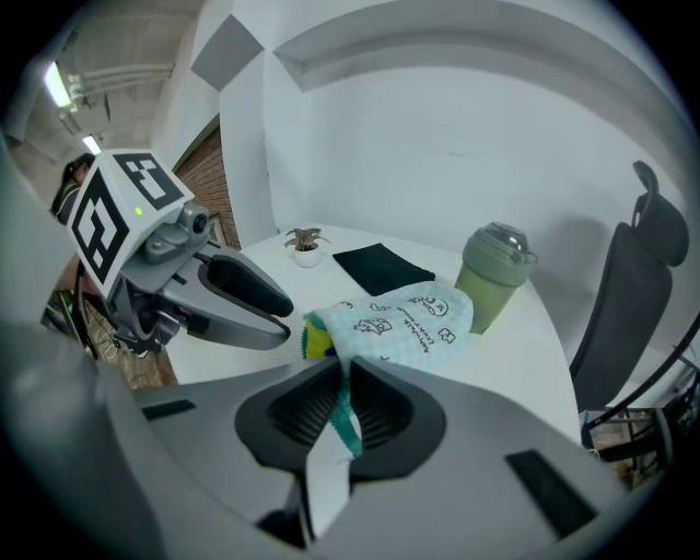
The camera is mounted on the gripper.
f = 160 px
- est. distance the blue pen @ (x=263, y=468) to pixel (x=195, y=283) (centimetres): no blue pen in this image
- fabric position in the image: (x=342, y=378)
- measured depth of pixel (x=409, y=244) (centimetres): 48.5
